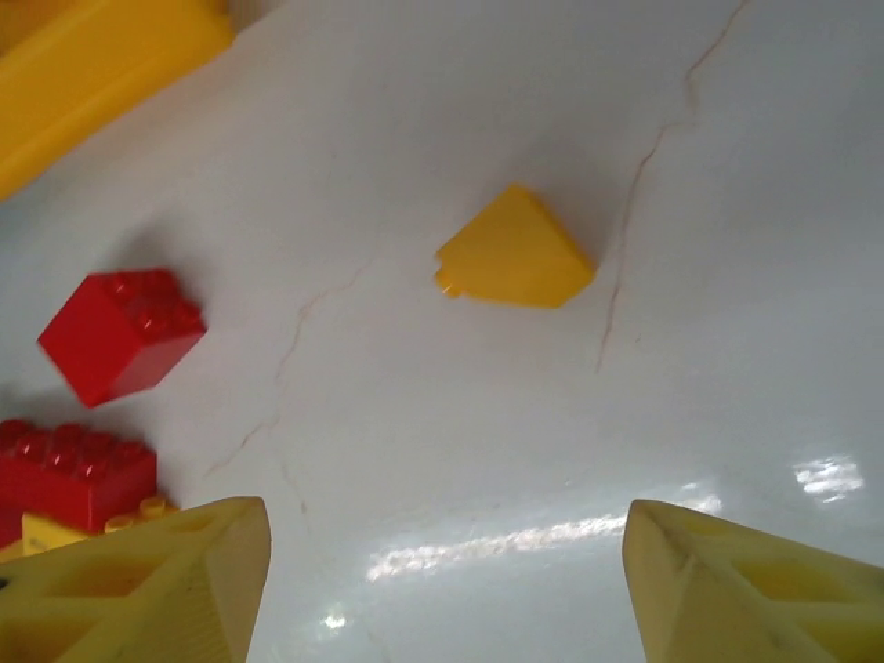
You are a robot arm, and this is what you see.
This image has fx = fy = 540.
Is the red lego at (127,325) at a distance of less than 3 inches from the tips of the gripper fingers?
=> no
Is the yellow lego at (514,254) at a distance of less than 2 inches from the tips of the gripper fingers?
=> no
